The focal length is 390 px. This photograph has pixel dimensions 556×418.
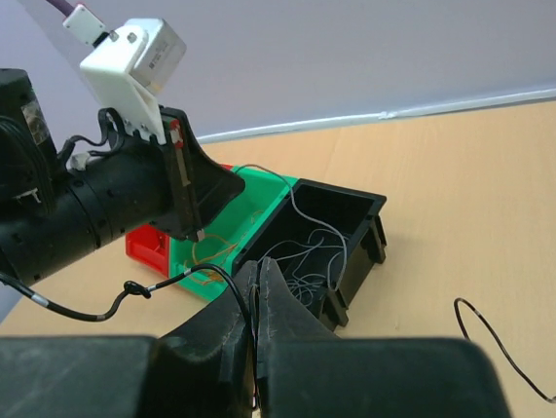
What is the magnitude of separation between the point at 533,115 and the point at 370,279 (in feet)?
1.100

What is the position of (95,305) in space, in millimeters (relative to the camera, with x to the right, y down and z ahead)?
(-275, 145, 571)

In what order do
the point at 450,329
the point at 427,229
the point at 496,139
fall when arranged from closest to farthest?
1. the point at 450,329
2. the point at 427,229
3. the point at 496,139

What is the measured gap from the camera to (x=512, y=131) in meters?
0.524

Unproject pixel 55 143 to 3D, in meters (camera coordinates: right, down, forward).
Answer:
(-0.459, -0.135, 0.789)

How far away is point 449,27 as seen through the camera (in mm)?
539

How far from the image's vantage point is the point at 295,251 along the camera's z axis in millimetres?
492

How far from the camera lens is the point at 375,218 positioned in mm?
400

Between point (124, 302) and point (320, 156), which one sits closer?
point (124, 302)

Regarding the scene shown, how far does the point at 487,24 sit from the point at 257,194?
0.386m

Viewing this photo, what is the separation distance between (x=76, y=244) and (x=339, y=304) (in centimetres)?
25.0

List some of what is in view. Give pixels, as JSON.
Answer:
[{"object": "dark wire", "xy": [136, 291]}]

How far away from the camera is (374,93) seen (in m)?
0.651

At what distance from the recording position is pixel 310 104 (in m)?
0.712

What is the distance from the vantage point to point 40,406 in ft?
0.098

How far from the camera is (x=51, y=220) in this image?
0.225m

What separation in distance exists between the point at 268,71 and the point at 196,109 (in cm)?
20.3

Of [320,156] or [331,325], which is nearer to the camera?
[331,325]
